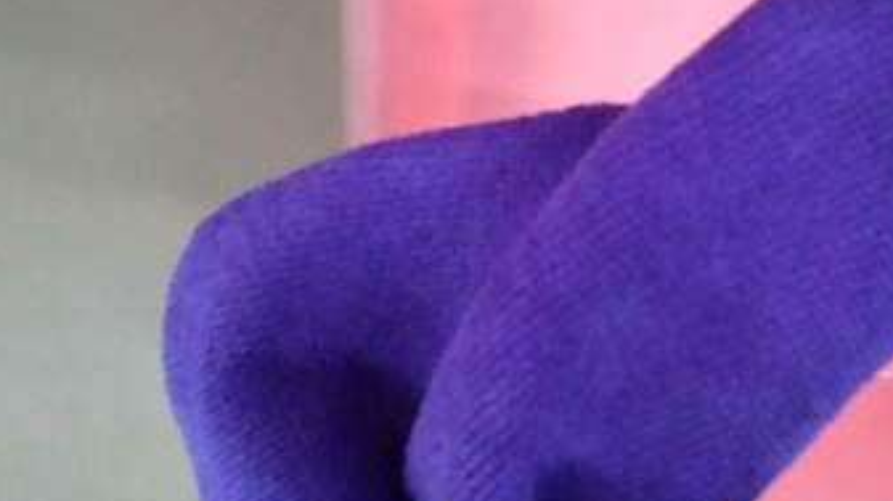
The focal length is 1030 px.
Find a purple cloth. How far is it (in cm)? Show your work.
Position in the image: (608, 335)
Opposite edges: (410, 139), (794, 460)
Apparent span = √((794 − 410)² + (460 − 139)²) = 500 px
Real span ≈ 6.4 cm
Depth = focal length × real span ÷ apparent span = 1030 × 6.4 ÷ 500 = 13.2 cm
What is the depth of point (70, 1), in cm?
34.1
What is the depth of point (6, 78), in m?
0.361
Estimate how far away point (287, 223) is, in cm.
12.8
